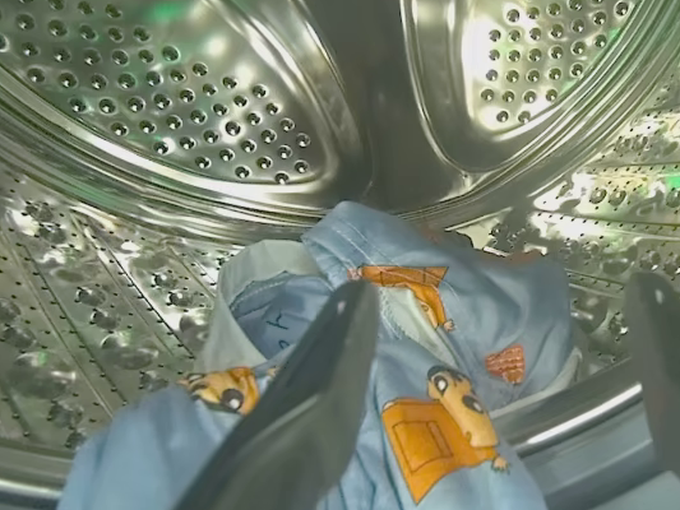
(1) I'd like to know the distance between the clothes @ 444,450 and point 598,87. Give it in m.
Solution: Approx. 0.300 m
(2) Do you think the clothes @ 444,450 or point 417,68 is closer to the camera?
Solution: The clothes @ 444,450
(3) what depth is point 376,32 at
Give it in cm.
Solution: Approx. 38.4 cm
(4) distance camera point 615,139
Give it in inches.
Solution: Approx. 14.5 in
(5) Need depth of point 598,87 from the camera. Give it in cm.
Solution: Approx. 38.7 cm
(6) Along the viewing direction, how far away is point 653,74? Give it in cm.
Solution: Approx. 35.4 cm
